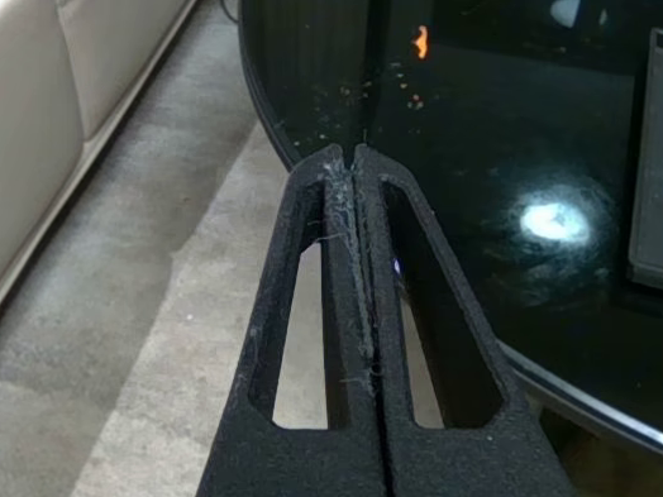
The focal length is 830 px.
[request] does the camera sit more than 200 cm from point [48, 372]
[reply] no
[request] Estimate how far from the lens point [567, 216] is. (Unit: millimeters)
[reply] roughly 523 mm
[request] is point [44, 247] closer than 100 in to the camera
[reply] yes
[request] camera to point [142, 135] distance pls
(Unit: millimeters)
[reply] roughly 1239 mm
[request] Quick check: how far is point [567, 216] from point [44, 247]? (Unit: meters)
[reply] roughly 0.777 m
